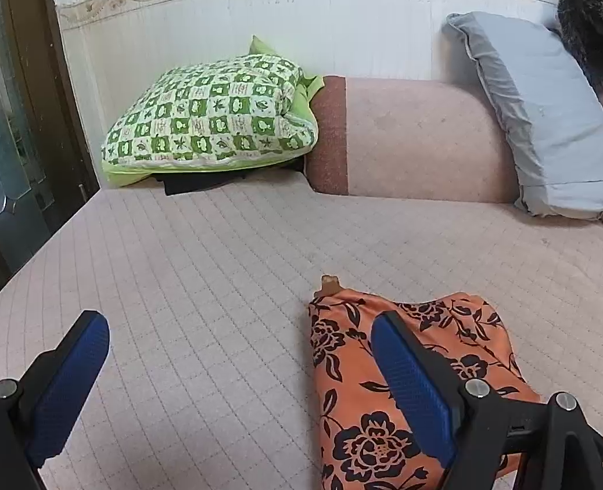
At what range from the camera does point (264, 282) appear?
1.859 feet

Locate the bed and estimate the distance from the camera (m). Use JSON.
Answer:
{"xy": [181, 281], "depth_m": 0.560}

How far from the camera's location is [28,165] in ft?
2.87

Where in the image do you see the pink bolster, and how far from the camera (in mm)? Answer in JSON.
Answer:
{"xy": [412, 137], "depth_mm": 770}

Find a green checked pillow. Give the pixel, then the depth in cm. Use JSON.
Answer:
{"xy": [210, 120], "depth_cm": 68.2}

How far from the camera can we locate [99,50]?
99.3cm

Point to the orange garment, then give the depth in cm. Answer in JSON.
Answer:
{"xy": [360, 427], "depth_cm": 30.2}

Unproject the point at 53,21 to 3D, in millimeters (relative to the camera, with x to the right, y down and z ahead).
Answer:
(-814, -762, 822)

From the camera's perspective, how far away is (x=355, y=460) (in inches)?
10.93

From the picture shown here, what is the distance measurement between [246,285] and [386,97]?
1.877 feet

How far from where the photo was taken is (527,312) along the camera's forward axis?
1.601ft

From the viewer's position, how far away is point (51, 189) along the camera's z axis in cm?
99.7

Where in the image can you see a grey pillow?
(547,120)

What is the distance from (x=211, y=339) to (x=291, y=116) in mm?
494

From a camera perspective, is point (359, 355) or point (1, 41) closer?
point (359, 355)

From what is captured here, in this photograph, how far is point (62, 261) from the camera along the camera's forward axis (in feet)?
1.96

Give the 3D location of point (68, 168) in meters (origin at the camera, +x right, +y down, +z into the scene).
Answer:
(-0.825, -0.267, 1.066)

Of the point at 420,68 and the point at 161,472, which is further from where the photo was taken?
the point at 420,68

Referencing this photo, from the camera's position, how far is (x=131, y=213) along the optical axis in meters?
0.73

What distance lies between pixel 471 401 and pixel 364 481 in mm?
251

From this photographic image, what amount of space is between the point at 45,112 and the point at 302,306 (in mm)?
1067

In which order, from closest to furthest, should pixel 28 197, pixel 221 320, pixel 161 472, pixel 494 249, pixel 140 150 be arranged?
pixel 161 472 < pixel 221 320 < pixel 494 249 < pixel 140 150 < pixel 28 197
